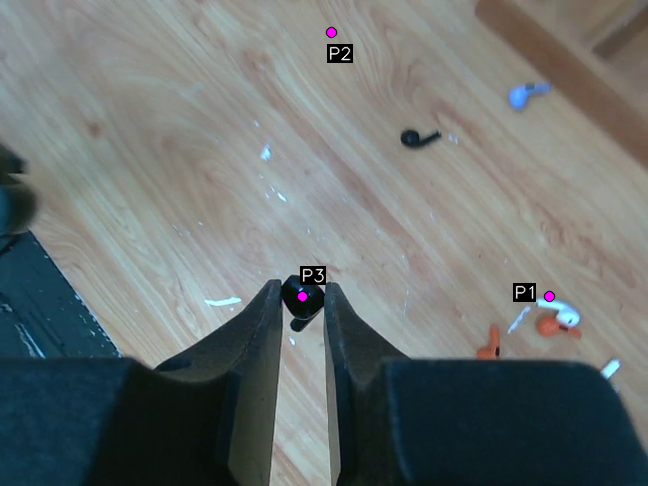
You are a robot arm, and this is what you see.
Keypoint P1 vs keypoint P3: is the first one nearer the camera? no
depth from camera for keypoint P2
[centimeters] 34.3
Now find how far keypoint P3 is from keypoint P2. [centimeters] 28.7
